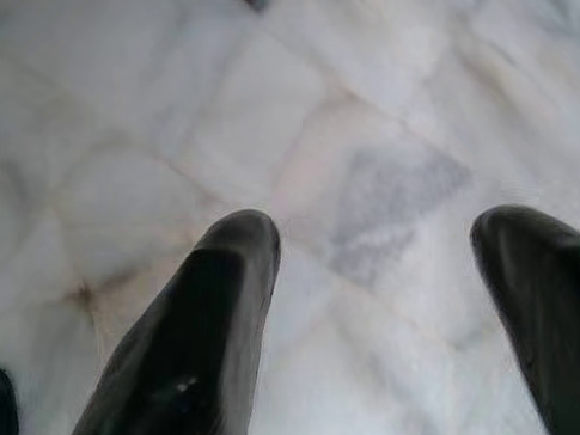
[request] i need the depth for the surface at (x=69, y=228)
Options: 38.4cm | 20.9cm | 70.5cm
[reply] 70.5cm
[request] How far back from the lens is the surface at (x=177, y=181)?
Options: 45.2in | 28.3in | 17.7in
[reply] 28.3in
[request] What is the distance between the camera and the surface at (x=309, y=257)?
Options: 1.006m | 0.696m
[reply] 0.696m
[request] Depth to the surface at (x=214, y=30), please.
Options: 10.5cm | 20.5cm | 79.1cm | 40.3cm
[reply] 79.1cm
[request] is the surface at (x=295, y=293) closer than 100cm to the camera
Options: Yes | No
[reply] Yes
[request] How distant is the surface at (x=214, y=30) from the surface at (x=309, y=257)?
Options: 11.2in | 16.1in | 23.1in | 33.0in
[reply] 16.1in
